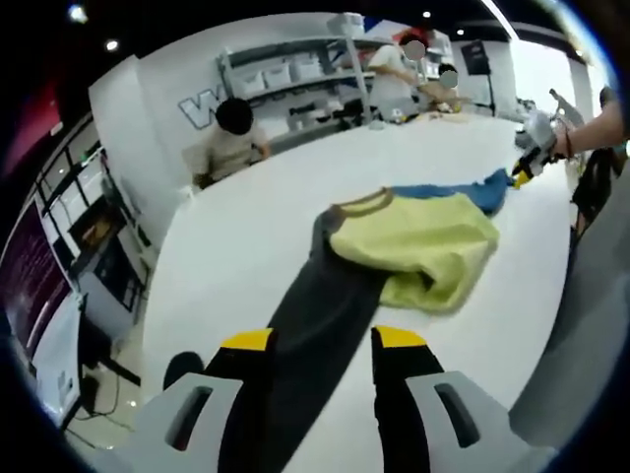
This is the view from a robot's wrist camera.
- depth of the spot at column 205, row 295: 0.32 m.
- depth of the spot at column 453, row 105: 1.36 m.
- depth of the spot at column 188, row 233: 0.56 m.
